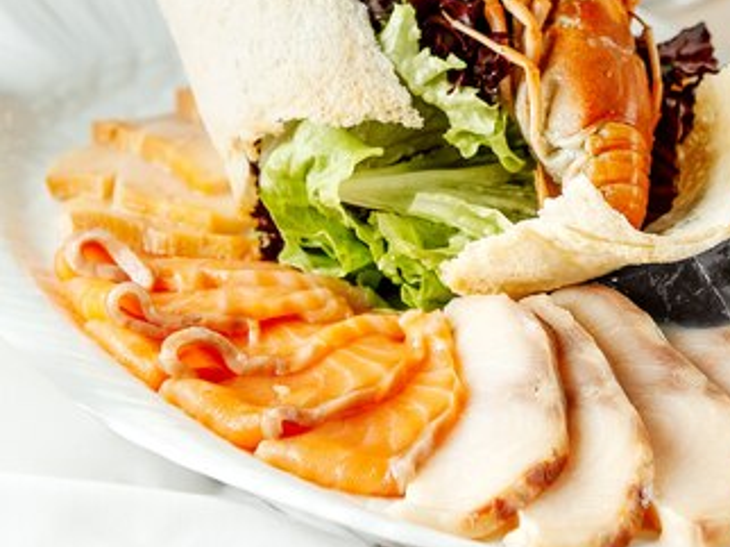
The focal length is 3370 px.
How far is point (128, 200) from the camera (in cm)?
78.4
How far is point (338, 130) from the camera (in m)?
0.754
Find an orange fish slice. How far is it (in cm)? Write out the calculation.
Location: (302, 389)
Endpoints: (196, 418), (425, 352)
Span in the image = √((425 − 196)² + (418 − 352)²) = 238 px
Physical span ≈ 5.0 cm
Depth = focal length × physical span ÷ span in the image = 3370 × 5.0 ÷ 238 = 70.8 cm
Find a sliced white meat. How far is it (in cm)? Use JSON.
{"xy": [678, 427], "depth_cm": 69.2}
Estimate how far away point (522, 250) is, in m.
0.725
